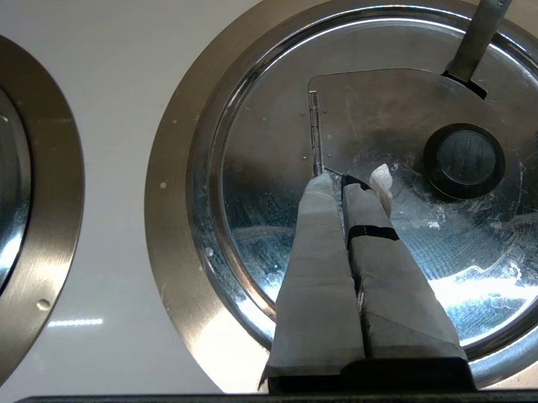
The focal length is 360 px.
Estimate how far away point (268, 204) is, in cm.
21.3
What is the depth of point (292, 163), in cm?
21.7
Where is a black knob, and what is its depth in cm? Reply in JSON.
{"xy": [464, 161], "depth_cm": 18.7}
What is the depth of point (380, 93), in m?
0.222
